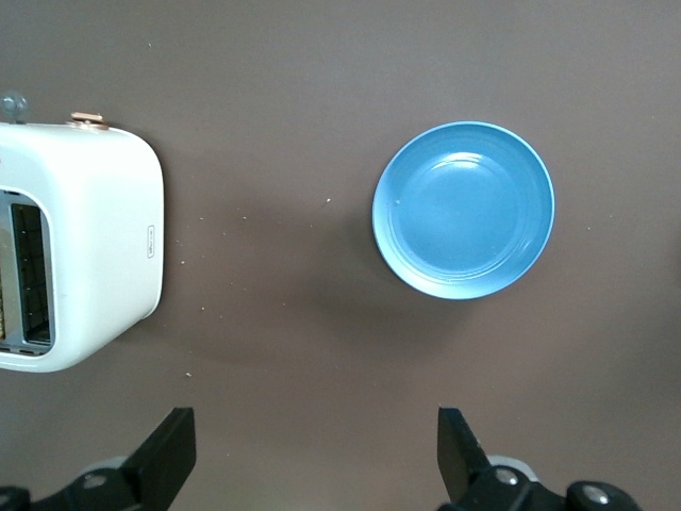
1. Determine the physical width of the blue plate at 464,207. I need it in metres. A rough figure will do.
0.20 metres
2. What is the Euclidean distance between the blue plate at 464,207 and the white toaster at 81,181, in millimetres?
382 millimetres
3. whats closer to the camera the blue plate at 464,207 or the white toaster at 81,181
The white toaster
